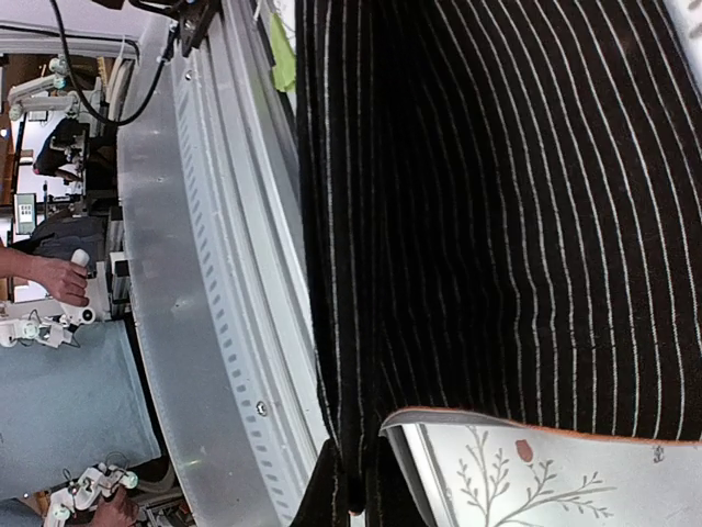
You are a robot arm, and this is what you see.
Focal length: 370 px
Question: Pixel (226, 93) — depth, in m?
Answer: About 0.233 m.

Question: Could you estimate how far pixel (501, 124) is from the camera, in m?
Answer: It's about 0.092 m away.

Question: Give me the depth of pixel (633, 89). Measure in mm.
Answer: Looks like 65 mm.

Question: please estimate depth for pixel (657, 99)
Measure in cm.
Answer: 6.1 cm from the camera.

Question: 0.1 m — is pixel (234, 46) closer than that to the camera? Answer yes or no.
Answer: no

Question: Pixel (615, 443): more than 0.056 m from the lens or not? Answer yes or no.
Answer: yes

